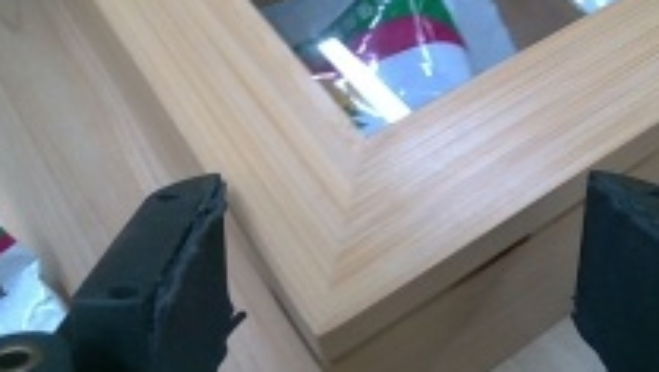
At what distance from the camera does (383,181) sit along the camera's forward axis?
3.89 inches

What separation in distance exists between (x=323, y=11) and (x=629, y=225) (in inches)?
3.39

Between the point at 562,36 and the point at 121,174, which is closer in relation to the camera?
the point at 562,36

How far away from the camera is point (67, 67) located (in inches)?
9.60

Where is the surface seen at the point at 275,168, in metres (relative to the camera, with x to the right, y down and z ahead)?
(-0.007, -0.002, 0.085)

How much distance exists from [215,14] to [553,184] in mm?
57

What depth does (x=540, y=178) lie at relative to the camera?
0.097 m

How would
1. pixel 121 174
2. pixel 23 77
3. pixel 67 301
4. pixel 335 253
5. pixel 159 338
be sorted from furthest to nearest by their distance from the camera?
pixel 23 77 > pixel 121 174 > pixel 67 301 > pixel 335 253 > pixel 159 338

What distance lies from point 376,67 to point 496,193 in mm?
61

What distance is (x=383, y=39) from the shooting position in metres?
0.152

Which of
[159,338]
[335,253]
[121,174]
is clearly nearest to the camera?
[159,338]

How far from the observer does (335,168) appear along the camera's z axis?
0.303 feet

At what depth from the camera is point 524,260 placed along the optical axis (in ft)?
0.332

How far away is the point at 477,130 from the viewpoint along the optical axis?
10.2cm

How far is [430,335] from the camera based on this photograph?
0.122 meters

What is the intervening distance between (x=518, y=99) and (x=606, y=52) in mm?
18

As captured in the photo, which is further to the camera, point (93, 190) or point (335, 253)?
point (93, 190)

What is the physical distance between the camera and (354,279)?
0.091 meters

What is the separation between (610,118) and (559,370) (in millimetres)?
92

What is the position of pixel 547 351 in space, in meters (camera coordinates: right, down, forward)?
(0.056, 0.043, 0.176)

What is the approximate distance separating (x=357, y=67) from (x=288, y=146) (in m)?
0.066

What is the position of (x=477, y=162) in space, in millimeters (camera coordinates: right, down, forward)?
(22, -3, 99)

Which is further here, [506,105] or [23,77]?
[23,77]
